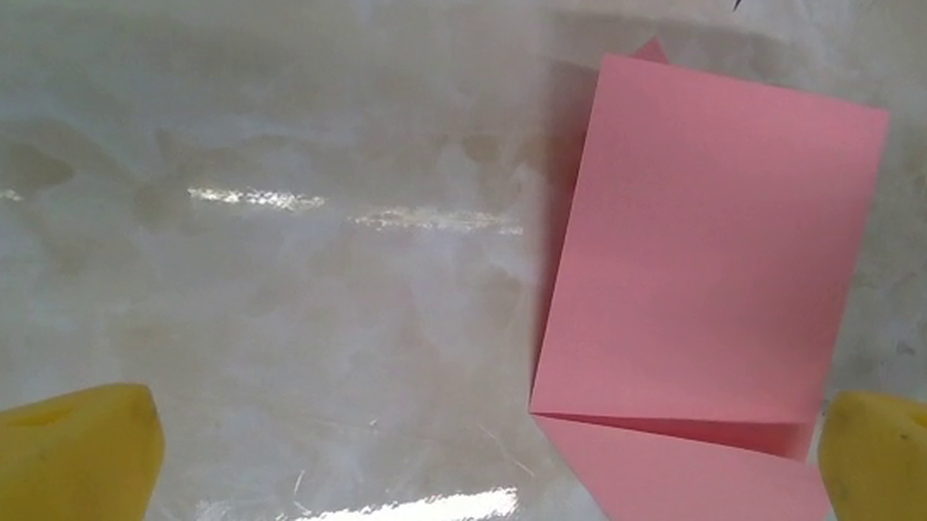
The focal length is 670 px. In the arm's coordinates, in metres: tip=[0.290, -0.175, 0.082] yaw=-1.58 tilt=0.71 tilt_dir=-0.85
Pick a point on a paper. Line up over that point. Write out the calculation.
Paper: pixel (707, 256)
Where the gripper would land: (327, 324)
Offset right in the picture: about 0.096 m
Offset up in the picture: about 0.013 m
Picture right, in the arm's axes = (cos(yaw), sin(yaw)) = (cos(-1.58), sin(-1.58)) = (-0.009, -1.000)
Picture up, in the arm's axes = (-sin(yaw), cos(yaw)) = (1.000, -0.009)
Move = offset right * picture right + offset up * picture up = 0.096 * (-0.009, -1.000) + 0.013 * (1.000, -0.009) = (0.012, -0.096) m
Target = tip + move = (0.290, -0.175) + (0.012, -0.096) = (0.302, -0.271) m
Distance to move = sqrt(0.012^2 + (-0.096)^2) = 0.097 m
Lined up before the move (within 0.02 m)? 0.097 >= 0.02, so no
